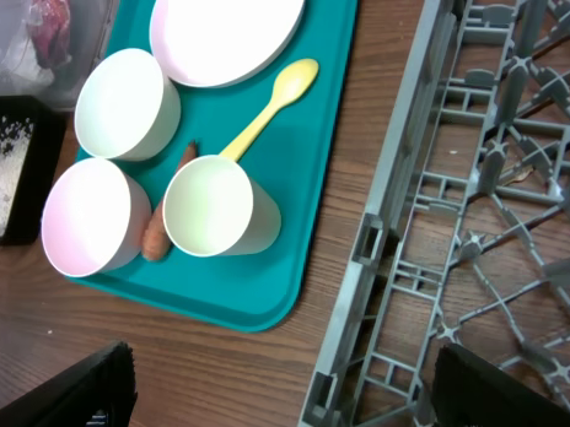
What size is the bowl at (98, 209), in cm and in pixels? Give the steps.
Actual size ≈ 11.7 cm
Edge pixels: (78, 276), (111, 163)
Size in the image = √((111 - 78)² + (276 - 163)²) = 118 px
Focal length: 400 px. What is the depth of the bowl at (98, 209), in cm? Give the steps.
Distance from the camera = focal length · actual size / size in the image = 400 · 11.7 / 118 = 39.7 cm
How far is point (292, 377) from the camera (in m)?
0.332
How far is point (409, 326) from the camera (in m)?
0.301
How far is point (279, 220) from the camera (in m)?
0.347
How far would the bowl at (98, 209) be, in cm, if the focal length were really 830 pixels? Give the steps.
Distance from the camera = focal length · actual size / size in the image = 830 · 11.7 / 118 = 82.3 cm
